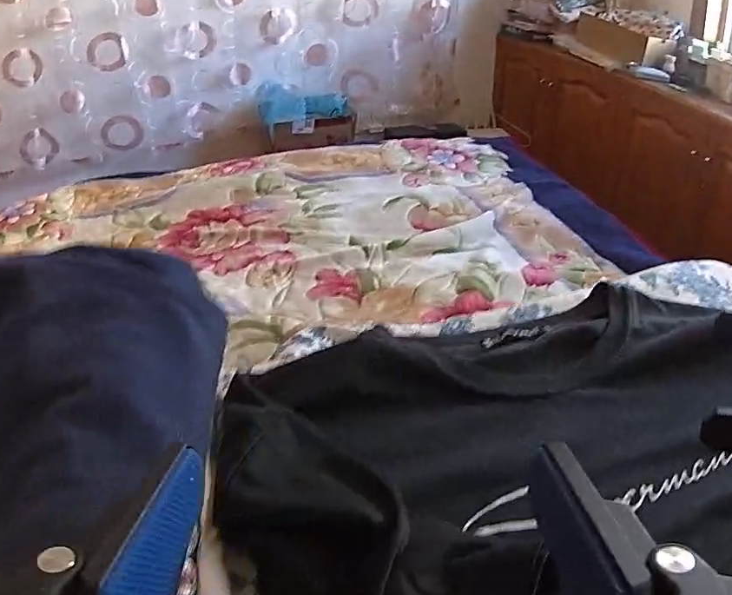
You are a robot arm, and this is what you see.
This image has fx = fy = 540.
Where in the image can you see a black T-shirt? column 552, row 429
Find a floral quilt and give the pixel. column 344, row 238
Give the depth of the navy garment relative to the camera. Report lengths in inches. No need to be exact. 8 in
Of point column 662, row 9 and point column 286, row 481, which one is farther from the camera? point column 662, row 9
